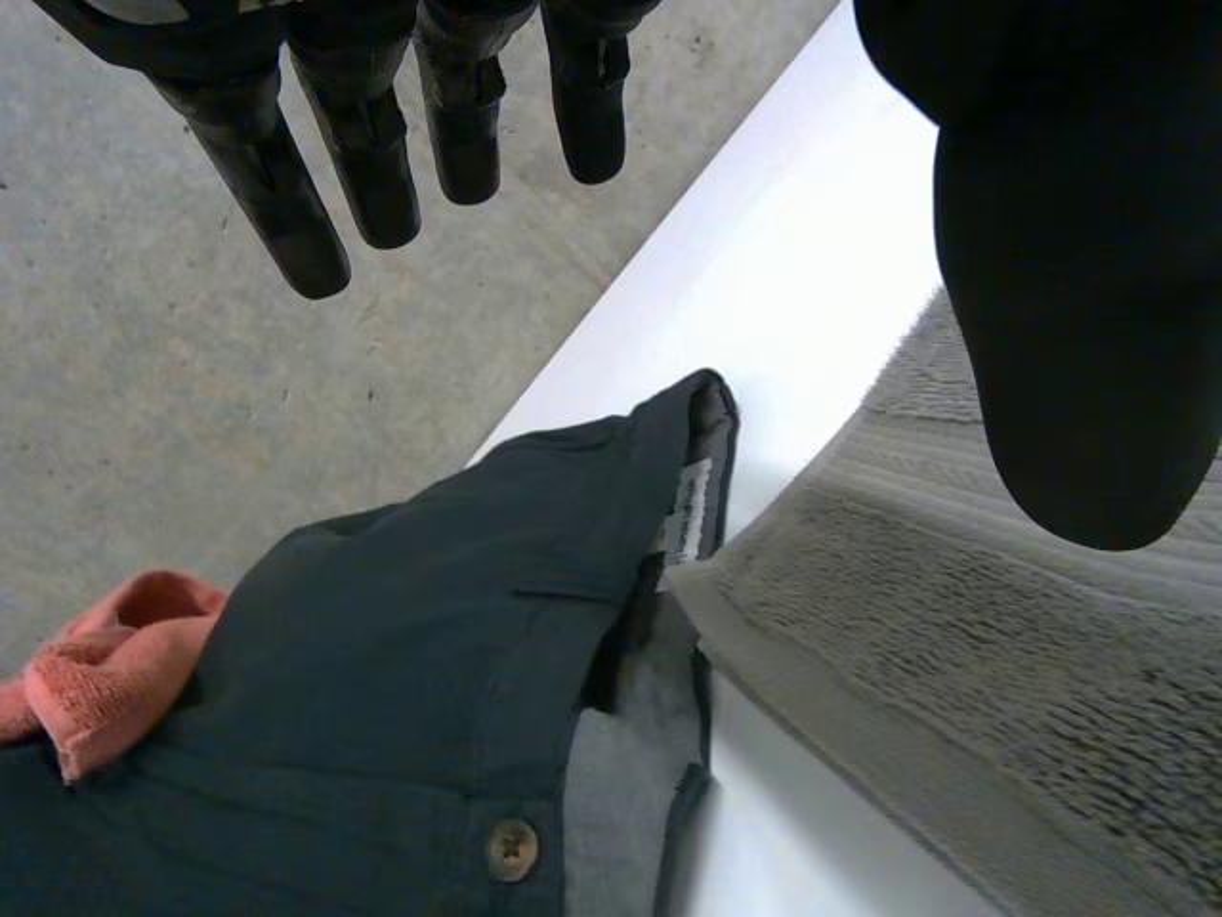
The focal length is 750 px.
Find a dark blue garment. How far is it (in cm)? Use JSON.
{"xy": [422, 709], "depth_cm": 26.3}
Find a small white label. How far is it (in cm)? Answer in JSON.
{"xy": [688, 505], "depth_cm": 31.8}
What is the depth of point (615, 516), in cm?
30.6
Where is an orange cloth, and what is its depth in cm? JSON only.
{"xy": [96, 677], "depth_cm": 27.2}
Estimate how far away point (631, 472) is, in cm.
32.4
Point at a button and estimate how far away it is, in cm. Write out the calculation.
Location: (510, 845)
Edge pixels: (485, 850), (537, 850)
Size in the image = 537 - 485 = 52 px
Real size ≈ 1.6 cm
Depth = focal length × real size / size in the image = 750 × 1.6 / 52 = 23.1 cm
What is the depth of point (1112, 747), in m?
0.155
